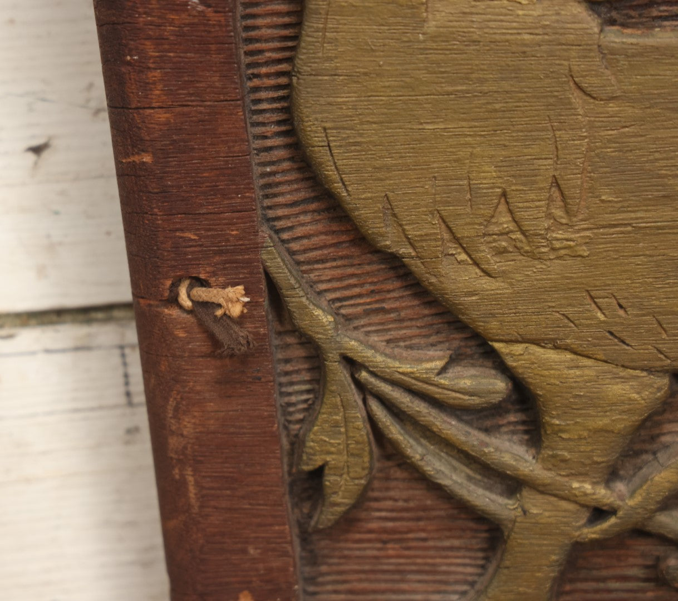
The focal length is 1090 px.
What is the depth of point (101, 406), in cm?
27.8
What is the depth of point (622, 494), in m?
0.233
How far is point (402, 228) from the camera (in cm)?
21.8
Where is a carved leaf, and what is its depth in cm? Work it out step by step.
Position in the image: (339, 445)
Opposite edges: (333, 522), (338, 358)
Size in the image = sqrt((338 - 333)**2 + (522 - 358)**2) = 164 px
Actual size ~ 3.5 cm
Depth = focal length * actual size / size in the image = 1090 * 3.5 / 164 = 23.3 cm
